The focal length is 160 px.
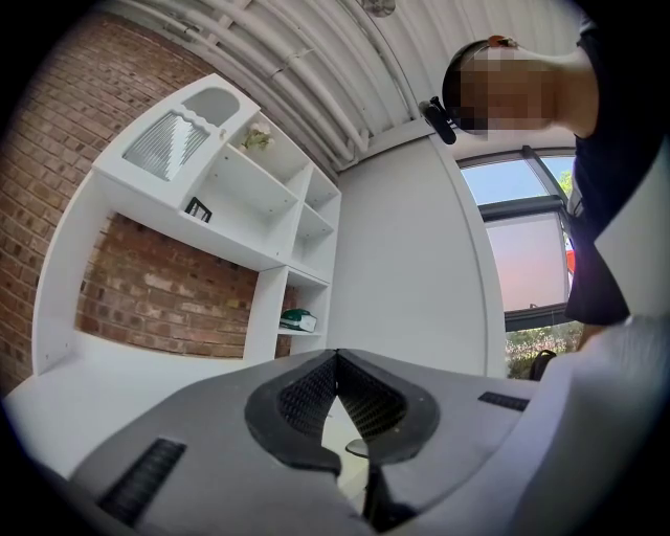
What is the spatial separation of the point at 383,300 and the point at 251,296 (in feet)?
2.56

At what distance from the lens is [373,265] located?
111.3 cm

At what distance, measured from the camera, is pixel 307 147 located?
4.472ft

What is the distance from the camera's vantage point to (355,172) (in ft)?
5.37

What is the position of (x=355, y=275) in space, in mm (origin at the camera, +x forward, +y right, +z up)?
(1168, 133, -61)

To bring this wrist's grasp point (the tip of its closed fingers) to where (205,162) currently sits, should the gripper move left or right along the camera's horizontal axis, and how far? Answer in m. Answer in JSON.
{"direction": "left", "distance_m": 0.424}

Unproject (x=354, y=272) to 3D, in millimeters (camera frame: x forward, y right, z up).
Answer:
(1182, 126, -38)

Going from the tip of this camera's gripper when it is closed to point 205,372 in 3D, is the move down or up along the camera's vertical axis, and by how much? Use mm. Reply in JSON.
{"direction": "down", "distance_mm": 359}

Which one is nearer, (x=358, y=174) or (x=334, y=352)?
(x=334, y=352)

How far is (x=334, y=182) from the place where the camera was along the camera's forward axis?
1.71 metres

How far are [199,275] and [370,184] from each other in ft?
4.99

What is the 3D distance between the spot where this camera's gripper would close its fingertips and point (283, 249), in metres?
0.60

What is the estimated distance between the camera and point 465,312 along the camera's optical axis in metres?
0.69

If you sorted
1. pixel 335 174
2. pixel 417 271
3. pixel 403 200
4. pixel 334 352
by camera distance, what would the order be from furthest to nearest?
pixel 335 174, pixel 403 200, pixel 417 271, pixel 334 352

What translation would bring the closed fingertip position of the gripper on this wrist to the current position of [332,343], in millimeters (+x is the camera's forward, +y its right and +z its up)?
(964, -46, -497)

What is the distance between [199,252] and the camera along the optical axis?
1.904ft

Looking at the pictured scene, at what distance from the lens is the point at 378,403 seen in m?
0.07

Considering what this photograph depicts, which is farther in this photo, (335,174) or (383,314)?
(335,174)

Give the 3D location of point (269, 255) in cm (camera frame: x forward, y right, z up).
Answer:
(55.5, -25.0, 4.3)

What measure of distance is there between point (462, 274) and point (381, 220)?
0.70m

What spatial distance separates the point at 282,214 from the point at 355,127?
1.51 metres

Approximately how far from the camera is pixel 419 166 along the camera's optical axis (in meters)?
1.16

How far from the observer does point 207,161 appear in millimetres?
364

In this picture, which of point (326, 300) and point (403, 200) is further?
point (403, 200)

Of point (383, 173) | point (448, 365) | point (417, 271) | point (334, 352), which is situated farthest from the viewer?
point (383, 173)

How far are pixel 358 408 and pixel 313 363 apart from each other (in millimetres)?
42

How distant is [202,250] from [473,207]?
5.049 feet
